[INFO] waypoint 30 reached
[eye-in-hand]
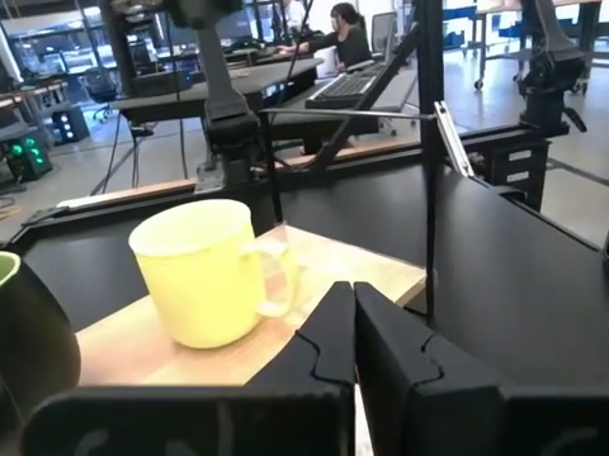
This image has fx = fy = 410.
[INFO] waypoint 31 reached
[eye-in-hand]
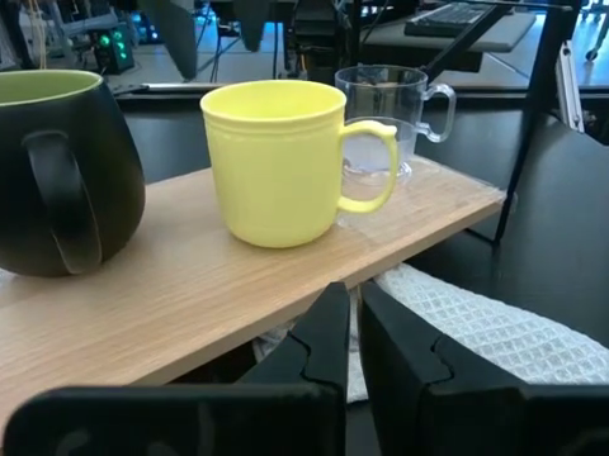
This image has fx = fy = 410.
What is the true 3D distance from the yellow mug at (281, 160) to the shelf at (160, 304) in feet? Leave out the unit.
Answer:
0.4
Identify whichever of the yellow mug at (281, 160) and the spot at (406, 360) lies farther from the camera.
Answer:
yellow mug at (281, 160)
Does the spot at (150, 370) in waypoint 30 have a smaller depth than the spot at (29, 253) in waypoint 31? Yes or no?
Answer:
No.
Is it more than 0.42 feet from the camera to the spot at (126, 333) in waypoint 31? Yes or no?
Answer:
Yes.
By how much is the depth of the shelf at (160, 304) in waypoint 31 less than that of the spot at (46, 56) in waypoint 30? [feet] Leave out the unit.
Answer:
14.0
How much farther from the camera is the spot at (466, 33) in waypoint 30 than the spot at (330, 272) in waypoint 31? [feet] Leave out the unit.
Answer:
14.3
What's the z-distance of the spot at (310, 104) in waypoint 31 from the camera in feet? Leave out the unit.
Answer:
0.9
